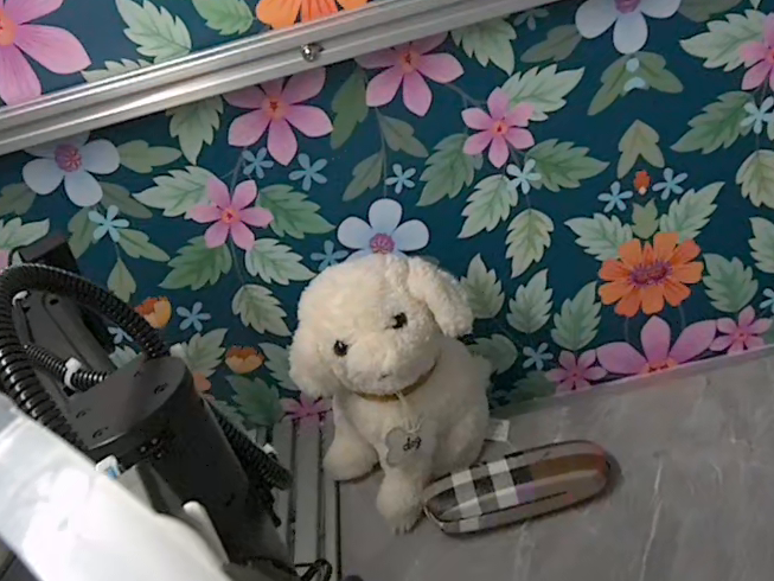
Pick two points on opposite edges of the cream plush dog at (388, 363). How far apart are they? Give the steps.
Actual size: about 19.8 cm
Opposite edges: (351, 260), (430, 479)
Size in the image = sqrt((430 - 351)^2 + (479 - 260)^2) = 233 px
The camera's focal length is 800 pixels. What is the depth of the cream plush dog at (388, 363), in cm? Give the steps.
Distance = focal length * actual size / size in the image = 800 * 19.8 / 233 = 68.0 cm
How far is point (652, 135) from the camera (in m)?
0.71
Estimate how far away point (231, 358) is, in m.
0.82
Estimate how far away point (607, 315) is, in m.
0.81
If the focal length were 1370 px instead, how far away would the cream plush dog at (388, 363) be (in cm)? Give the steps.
Distance = focal length * actual size / size in the image = 1370 * 19.8 / 233 = 116.4 cm
